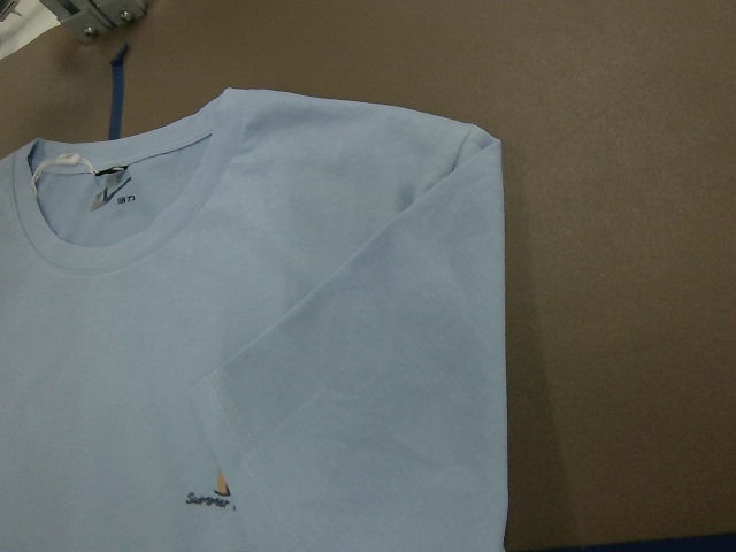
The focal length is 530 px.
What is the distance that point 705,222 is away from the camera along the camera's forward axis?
0.226 metres

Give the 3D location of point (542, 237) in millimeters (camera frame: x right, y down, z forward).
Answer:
(80, -17, 247)

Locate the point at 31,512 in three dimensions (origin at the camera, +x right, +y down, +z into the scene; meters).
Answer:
(-0.186, 0.131, 0.291)

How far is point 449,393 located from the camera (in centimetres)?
23.6

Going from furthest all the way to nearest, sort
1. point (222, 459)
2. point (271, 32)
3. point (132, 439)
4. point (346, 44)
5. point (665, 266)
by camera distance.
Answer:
point (271, 32) > point (346, 44) > point (132, 439) > point (222, 459) > point (665, 266)

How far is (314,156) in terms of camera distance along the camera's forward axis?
0.304 m

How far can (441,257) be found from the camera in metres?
0.258

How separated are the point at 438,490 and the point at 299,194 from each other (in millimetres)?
170

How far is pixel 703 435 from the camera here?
202mm

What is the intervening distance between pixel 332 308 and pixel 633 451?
0.477 feet

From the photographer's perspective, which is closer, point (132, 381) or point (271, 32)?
point (132, 381)

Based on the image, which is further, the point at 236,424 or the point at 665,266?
the point at 236,424

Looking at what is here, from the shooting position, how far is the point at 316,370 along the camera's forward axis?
10.24 inches

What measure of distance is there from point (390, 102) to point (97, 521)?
27.4 cm

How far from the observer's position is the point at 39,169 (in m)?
0.382

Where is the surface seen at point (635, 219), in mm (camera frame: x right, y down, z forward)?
(118, -25, 236)

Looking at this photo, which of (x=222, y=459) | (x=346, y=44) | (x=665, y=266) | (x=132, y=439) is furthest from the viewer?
(x=346, y=44)

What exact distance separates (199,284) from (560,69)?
226 mm

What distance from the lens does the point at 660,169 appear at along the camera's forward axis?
24.0 centimetres

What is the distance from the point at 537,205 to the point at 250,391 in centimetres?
16.9

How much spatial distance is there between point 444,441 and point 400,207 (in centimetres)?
11.7

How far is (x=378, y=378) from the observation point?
248 mm

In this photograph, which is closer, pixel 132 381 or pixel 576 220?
pixel 576 220
